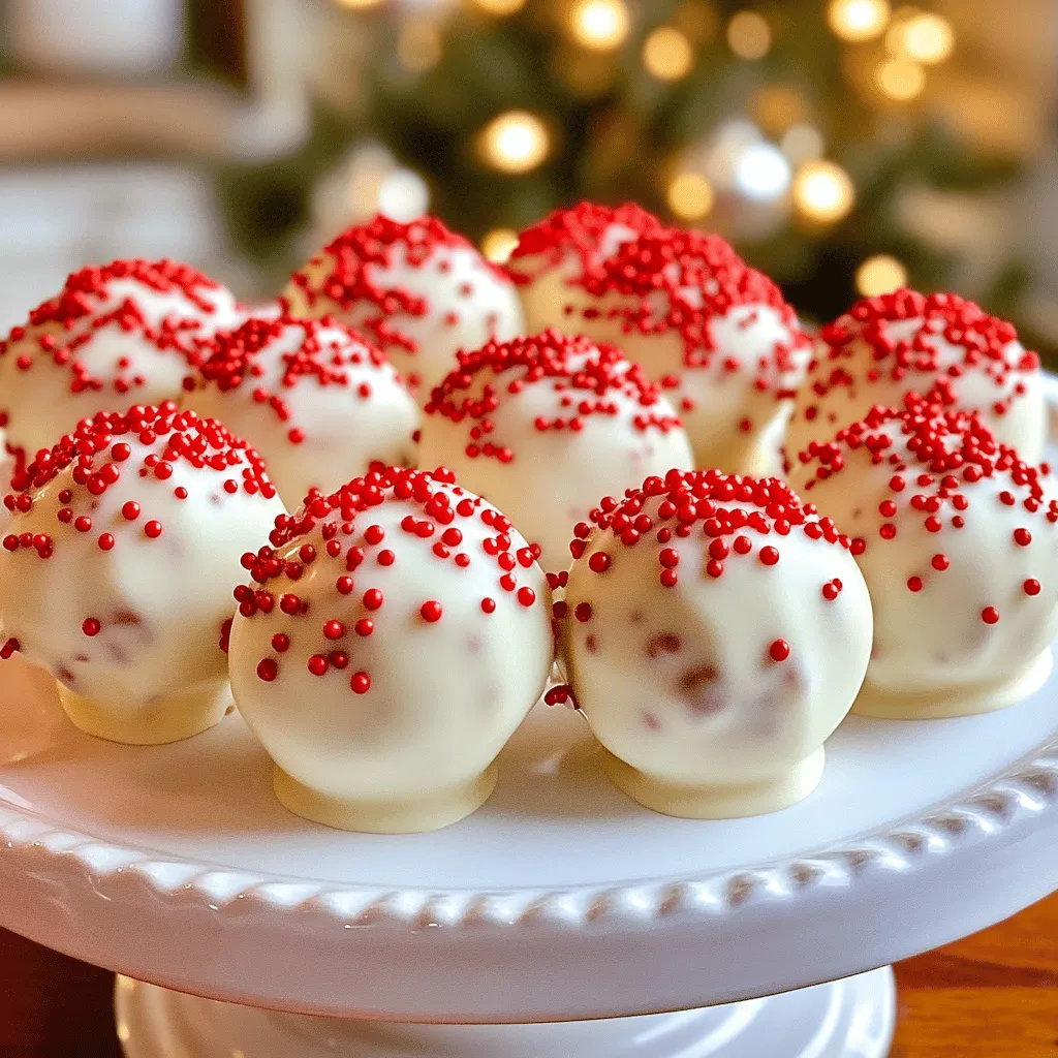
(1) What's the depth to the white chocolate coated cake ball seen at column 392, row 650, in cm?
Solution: 22.0 cm or so.
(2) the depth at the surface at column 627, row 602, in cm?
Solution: Around 22.4 cm.
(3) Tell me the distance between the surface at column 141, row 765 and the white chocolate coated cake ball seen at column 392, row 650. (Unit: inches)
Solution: That's roughly 1.4 in.
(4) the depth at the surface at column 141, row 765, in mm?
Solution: That's 234 mm.
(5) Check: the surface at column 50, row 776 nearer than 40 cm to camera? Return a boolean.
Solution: True
